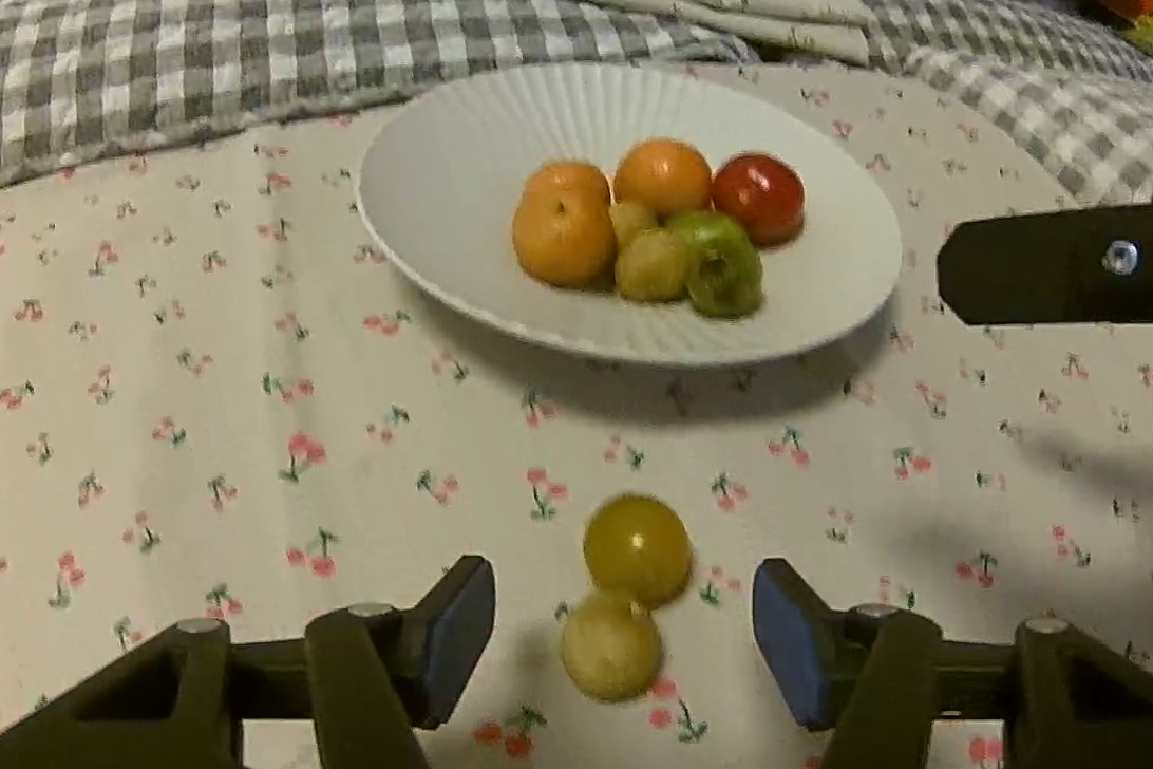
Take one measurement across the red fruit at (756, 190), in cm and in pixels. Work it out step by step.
Physical size: about 4.0 cm
Edges: (726, 164), (799, 229)
Size in pixels = sqrt((799 - 726)^2 + (229 - 164)^2) = 98 px
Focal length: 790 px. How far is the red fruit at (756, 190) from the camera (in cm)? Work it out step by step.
Distance = focal length * physical size / size in pixels = 790 * 4.0 / 98 = 32.2 cm
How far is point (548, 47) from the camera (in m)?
0.415
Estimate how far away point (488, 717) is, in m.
0.185
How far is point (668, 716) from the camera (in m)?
0.190
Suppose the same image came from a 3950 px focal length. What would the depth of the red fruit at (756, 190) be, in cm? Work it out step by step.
Distance = focal length * physical size / size in pixels = 3950 * 4.0 / 98 = 161.2 cm
